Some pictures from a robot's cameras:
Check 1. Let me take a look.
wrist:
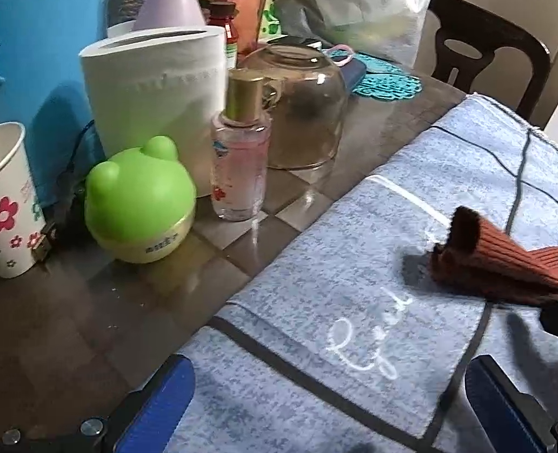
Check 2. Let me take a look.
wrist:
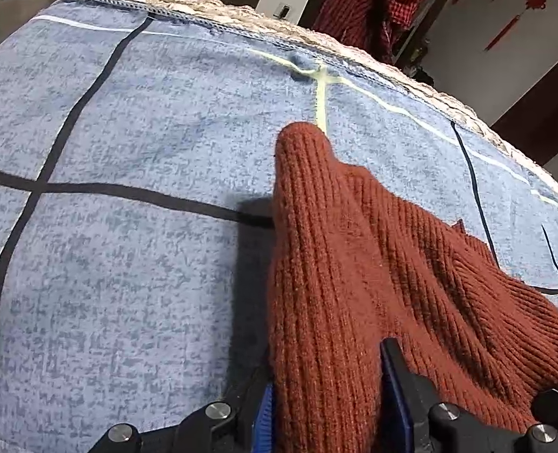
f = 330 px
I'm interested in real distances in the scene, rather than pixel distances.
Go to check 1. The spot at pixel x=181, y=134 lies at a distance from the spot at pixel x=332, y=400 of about 15.8 centimeters.
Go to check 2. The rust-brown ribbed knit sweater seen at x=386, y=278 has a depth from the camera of 13.3 centimeters.
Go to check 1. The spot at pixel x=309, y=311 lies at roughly 15.5 centimeters from the camera.
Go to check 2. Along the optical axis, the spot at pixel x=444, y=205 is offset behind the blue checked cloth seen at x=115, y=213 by 9.8 centimeters.
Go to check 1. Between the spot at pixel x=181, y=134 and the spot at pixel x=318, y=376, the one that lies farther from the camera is the spot at pixel x=181, y=134.
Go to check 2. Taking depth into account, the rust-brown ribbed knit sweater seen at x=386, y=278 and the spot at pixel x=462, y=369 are 5.7 centimeters apart.
